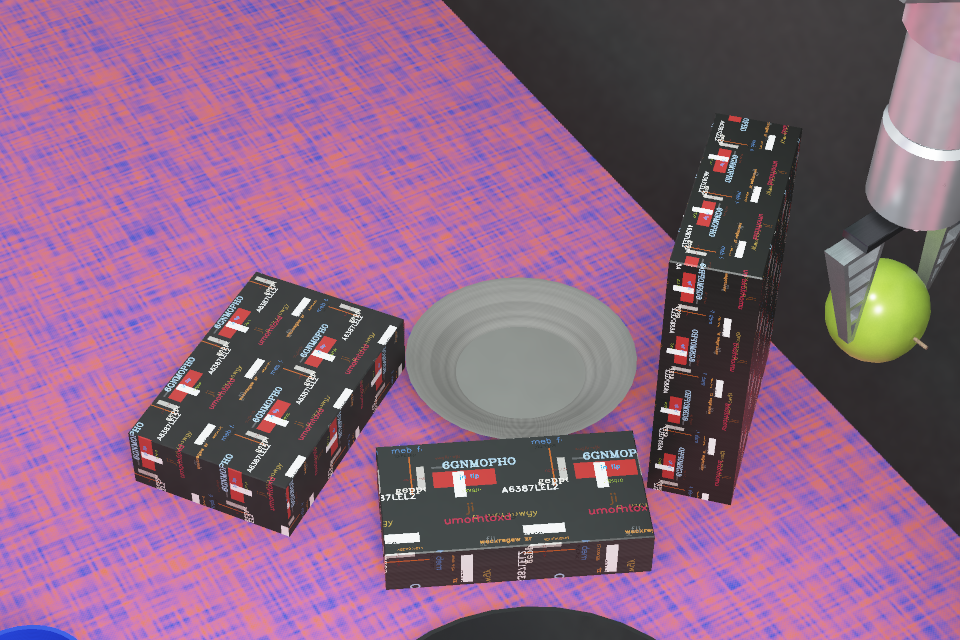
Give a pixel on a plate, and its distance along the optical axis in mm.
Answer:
(521,358), 1508 mm

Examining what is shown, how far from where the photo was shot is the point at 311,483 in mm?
1395

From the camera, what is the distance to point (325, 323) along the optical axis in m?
1.466

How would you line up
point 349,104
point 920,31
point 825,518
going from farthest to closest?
point 349,104 → point 825,518 → point 920,31

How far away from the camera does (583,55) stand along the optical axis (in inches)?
74.46

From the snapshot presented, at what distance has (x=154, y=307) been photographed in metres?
1.549

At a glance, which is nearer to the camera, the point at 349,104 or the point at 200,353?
the point at 200,353

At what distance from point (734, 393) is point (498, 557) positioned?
0.187m

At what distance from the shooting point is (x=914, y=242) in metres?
1.525

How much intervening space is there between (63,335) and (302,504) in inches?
10.19

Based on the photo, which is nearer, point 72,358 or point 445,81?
point 72,358

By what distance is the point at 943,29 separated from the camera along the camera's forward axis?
106.4 centimetres

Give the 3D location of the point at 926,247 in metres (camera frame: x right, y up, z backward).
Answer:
(0.272, 0.044, -1.252)

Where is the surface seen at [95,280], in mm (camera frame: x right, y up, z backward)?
(-294, 30, -1570)

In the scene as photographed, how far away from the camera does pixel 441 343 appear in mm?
1508

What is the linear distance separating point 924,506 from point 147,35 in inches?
31.70

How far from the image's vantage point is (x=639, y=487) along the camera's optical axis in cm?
137.4

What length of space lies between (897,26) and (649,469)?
1.183ft
